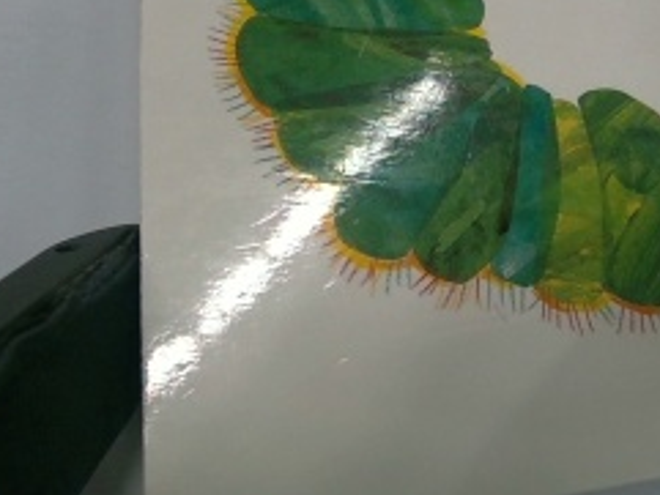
(1) What's the distance from my viewpoint to the spot at (171, 318)? (in centimetres)
Solution: 8.5
(2) how far the spot at (201, 138) from the spot at (135, 269)
(in centimetres)
Solution: 2.2
(3) Please tell me the depth of the spot at (612, 272) as seen from the camera. (in centimetres)
Solution: 8.9
(4) is the spot at (483, 348) closer than 5cm to the camera
Solution: no
(5) For this image, determine the depth of the spot at (201, 138). (in centimetres)
Solution: 9.2
(6) How far into the scene is the spot at (135, 269), counting from the camera? (in centimetres)
Solution: 8.6
(7) If you measured straight from the spot at (483, 348) to the spot at (513, 485) with a ruler, what would you get? (in centimetres)
Solution: 1.9
